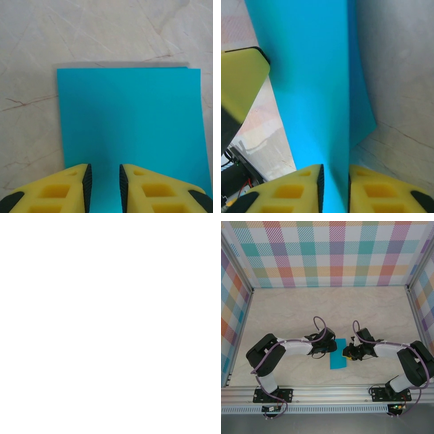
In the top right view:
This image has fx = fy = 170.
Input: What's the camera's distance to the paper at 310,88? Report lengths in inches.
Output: about 3.9 inches
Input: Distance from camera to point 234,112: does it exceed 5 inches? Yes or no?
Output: no
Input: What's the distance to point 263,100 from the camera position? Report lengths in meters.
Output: about 0.174 meters
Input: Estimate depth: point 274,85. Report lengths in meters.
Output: about 0.136 meters
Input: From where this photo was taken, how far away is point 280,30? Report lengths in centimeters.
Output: about 10.2 centimeters
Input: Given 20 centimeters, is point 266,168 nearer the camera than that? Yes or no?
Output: no
